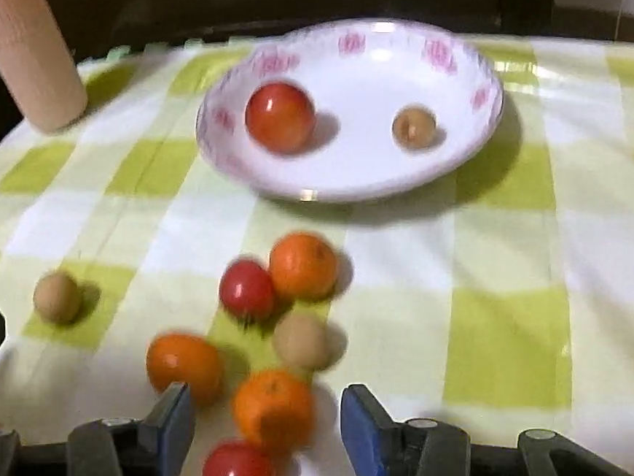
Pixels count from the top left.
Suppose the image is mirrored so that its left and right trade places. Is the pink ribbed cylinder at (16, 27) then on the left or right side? Right
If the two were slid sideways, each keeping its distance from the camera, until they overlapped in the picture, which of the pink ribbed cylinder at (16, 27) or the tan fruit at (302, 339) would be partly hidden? The pink ribbed cylinder
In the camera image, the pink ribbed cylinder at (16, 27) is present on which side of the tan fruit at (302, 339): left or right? Left
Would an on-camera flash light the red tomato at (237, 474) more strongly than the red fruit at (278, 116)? Yes
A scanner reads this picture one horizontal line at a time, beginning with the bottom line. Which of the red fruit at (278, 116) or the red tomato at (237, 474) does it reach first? The red tomato
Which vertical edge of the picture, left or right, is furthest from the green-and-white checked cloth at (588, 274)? Left
